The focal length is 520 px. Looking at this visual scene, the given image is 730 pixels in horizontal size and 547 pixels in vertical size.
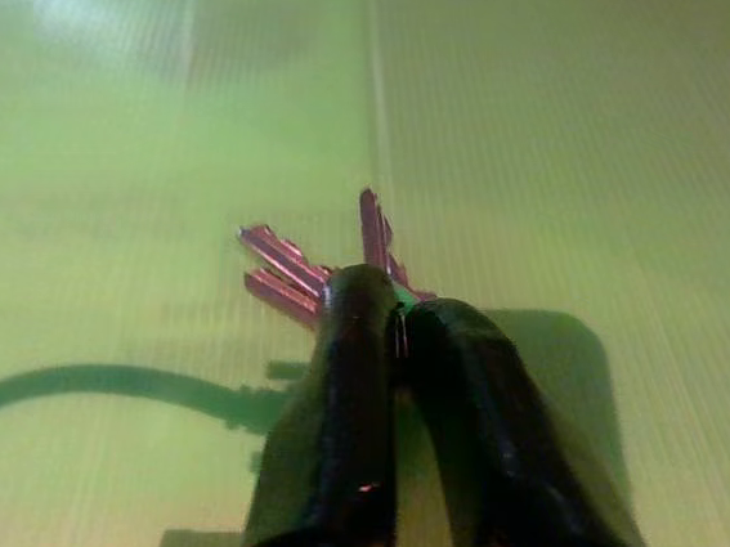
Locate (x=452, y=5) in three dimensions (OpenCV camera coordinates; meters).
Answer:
(0.032, -0.098, 0.191)

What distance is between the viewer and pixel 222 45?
17.6cm

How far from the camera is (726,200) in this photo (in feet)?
0.493

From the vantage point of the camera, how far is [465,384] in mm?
71

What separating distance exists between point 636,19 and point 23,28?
0.710 feet

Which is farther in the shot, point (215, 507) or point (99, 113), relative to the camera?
point (99, 113)

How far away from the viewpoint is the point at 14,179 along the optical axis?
144mm

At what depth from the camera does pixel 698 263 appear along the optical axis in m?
0.139

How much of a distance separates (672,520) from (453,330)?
6.8 centimetres

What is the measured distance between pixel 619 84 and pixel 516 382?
0.478 ft

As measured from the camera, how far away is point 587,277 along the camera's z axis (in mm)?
135

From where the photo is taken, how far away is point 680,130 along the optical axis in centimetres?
16.4

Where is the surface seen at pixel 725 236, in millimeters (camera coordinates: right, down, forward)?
(99, -10, 144)

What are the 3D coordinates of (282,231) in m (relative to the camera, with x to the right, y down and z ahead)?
(-0.022, -0.011, 0.138)

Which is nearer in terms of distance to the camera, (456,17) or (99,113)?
(99,113)

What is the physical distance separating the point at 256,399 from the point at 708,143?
0.154m

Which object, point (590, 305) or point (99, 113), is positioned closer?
point (590, 305)

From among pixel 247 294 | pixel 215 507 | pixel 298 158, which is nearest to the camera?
pixel 215 507

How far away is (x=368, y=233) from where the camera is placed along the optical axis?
0.138 m

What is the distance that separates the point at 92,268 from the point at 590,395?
0.124 metres

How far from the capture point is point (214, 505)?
0.344 feet

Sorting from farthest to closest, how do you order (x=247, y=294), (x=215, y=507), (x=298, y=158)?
(x=298, y=158)
(x=247, y=294)
(x=215, y=507)

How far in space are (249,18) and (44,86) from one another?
0.071 meters
